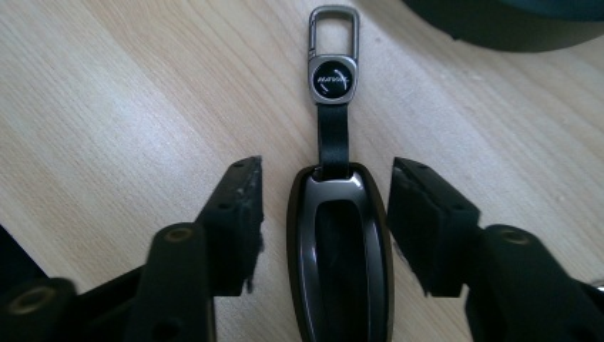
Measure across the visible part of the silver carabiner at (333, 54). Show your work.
Physical span ≈ 2.1 cm
Endpoints: (310, 54), (358, 56)
Span in the image = sqrt((358 - 310)^2 + (56 - 54)^2) = 48 px
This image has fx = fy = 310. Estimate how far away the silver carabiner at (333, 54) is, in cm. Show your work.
Distance from the camera = focal length * physical span / span in the image = 310 * 2.1 / 48 = 13.6 cm
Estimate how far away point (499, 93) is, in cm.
13.4
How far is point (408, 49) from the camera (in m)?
0.13
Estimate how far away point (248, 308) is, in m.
0.13
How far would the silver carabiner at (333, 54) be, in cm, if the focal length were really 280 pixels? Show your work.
Distance from the camera = focal length * physical span / span in the image = 280 * 2.1 / 48 = 12.2 cm
